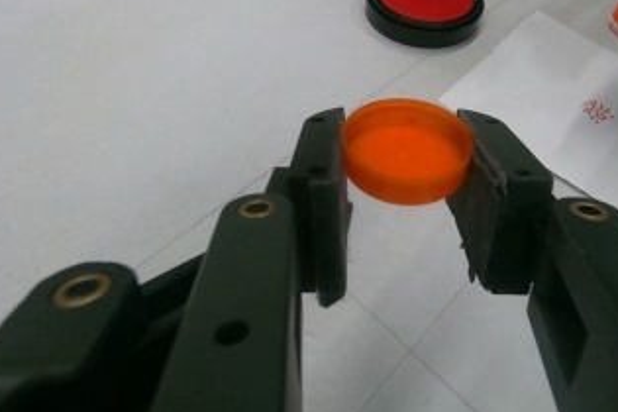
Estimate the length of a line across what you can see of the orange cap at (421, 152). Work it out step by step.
Actual size ~ 2.5 cm
Endpoints: (344, 152), (471, 152)
Apparent size = 471 - 344 = 127 px
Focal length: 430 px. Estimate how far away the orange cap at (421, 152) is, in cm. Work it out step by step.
Depth = focal length * actual size / apparent size = 430 * 2.5 / 127 = 8.5 cm
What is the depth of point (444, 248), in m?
0.170
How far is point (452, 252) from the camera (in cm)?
16.9
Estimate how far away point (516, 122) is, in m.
0.212
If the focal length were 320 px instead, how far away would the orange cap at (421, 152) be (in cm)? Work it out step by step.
Depth = focal length * actual size / apparent size = 320 * 2.5 / 127 = 6.3 cm
